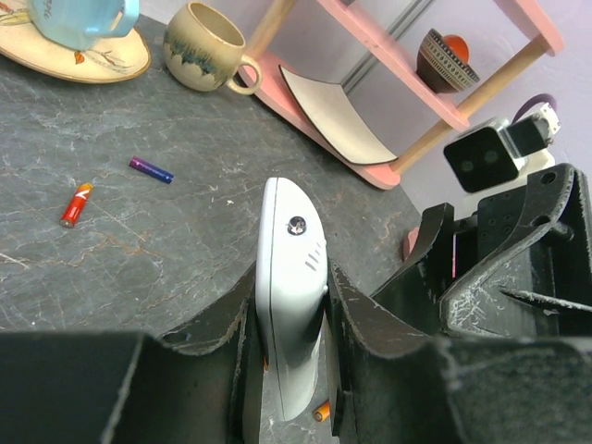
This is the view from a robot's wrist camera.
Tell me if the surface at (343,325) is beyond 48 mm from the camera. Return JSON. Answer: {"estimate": true}
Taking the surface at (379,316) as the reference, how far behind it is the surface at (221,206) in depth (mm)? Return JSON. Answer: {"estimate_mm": 318}
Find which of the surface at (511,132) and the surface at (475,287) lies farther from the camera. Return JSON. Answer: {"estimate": "surface at (511,132)"}
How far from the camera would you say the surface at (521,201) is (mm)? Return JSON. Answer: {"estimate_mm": 211}
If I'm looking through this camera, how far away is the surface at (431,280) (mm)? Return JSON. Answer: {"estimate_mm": 215}
